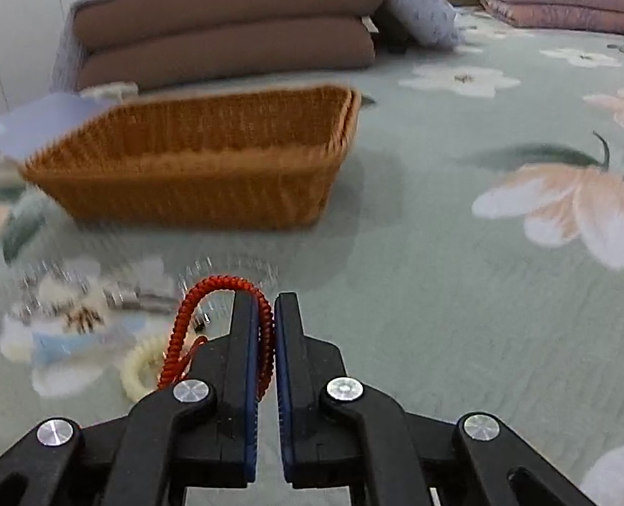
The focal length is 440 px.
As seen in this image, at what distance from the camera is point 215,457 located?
0.067 m

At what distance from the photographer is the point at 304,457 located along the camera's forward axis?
6.8cm

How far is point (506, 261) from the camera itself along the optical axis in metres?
0.266

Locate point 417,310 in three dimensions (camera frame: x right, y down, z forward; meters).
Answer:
(0.060, 0.033, 0.243)

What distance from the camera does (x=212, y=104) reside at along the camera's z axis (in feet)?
1.423

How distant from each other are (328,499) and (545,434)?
99mm

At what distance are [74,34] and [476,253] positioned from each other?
880 millimetres

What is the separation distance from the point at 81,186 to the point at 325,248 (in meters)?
0.197

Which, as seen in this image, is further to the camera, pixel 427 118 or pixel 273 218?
pixel 427 118

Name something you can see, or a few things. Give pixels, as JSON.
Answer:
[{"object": "red cord", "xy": [219, 314]}]

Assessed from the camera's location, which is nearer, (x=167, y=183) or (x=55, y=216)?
(x=167, y=183)

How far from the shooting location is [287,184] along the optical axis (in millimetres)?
283

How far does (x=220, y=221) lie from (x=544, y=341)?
23.9cm

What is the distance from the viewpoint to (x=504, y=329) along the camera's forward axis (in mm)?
222

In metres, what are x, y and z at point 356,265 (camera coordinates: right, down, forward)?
(0.028, 0.008, 0.282)

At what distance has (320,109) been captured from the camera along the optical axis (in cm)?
41.4

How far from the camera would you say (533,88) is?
564mm

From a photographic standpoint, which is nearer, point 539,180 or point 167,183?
point 167,183
